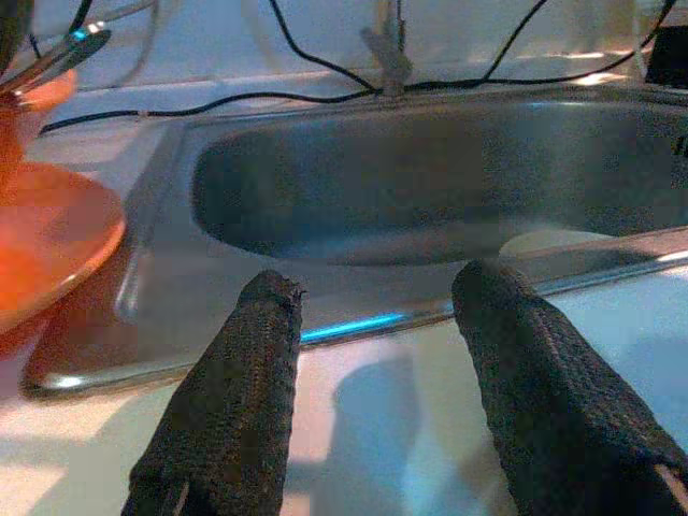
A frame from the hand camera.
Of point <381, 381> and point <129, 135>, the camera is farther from point <129, 135>.
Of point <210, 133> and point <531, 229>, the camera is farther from point <531, 229>.
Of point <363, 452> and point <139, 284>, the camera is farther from point <139, 284>.
